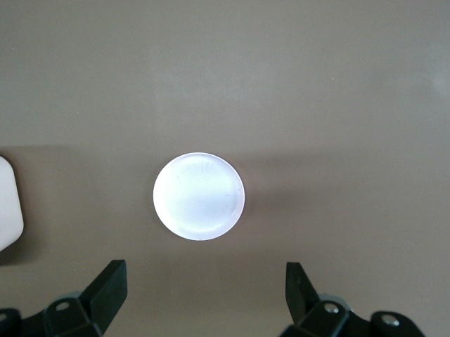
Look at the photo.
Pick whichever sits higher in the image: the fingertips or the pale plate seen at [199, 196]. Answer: The pale plate seen at [199, 196].
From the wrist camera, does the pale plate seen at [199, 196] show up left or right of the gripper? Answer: Left.
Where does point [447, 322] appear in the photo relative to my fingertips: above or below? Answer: Below.
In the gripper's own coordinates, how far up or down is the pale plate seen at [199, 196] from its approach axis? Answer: Down 1.7in.
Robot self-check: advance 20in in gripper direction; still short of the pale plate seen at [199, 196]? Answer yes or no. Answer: No.
